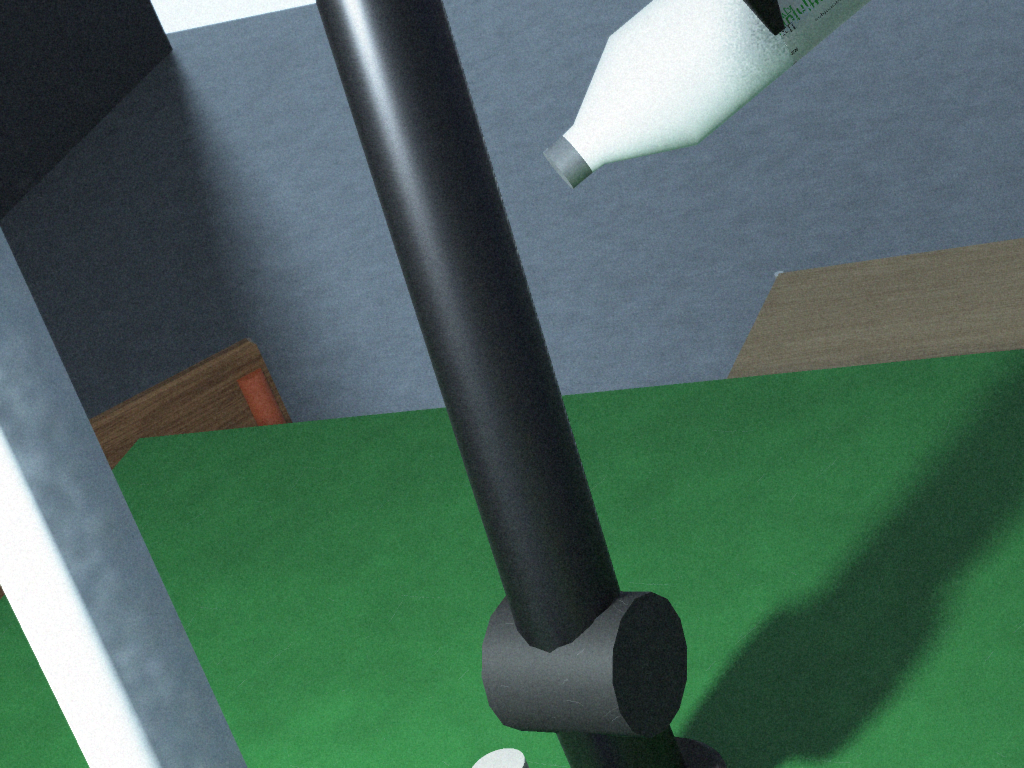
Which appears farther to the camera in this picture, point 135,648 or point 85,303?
point 85,303

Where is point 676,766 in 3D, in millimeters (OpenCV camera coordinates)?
(93, 216, 1372)

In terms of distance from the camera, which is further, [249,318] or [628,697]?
[249,318]

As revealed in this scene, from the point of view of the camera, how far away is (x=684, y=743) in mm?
1419

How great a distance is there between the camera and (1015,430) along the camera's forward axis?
164.9cm

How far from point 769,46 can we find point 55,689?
0.70m

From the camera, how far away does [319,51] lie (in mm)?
6064

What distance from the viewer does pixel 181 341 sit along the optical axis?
478.5 cm

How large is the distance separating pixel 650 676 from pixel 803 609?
0.833ft

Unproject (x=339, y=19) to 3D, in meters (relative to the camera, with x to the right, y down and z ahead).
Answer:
(-0.085, -0.180, 1.200)

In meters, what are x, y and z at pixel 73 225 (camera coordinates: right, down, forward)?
(-1.011, -0.365, 5.595)

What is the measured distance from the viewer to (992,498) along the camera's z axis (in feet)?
5.21

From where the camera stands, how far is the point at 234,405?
98.10 inches

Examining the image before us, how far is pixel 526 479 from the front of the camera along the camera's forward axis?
1281mm

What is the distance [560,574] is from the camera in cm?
130.1

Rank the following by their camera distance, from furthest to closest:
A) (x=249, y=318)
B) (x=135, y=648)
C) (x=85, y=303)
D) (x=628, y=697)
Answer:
(x=85, y=303), (x=249, y=318), (x=628, y=697), (x=135, y=648)

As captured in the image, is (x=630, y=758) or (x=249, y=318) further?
(x=249, y=318)

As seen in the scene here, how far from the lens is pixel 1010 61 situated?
4.54 metres

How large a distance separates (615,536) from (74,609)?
0.80 m

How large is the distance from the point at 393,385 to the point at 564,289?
14.21 inches

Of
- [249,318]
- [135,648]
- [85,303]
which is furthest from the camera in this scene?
[85,303]

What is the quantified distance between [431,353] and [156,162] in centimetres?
459.6

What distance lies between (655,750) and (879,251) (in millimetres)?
2795
